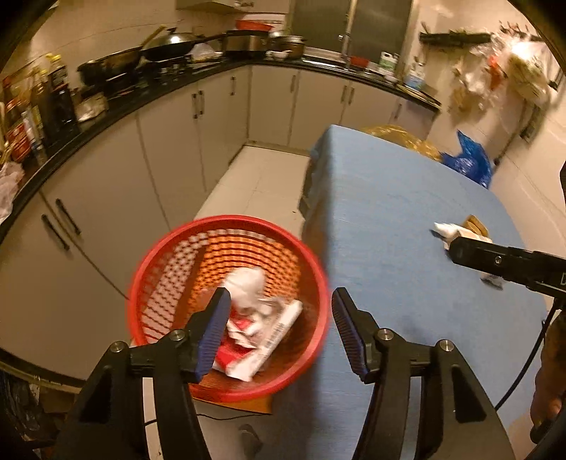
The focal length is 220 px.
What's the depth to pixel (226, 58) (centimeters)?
around 109 cm
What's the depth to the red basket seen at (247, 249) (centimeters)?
around 28 cm
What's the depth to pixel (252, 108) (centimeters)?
around 149 cm
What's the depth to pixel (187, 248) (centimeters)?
around 25 cm
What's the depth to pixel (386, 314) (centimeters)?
around 20 cm
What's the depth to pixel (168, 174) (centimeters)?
around 80 cm
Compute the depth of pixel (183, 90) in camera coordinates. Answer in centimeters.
around 67 cm
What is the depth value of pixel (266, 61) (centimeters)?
around 117 cm
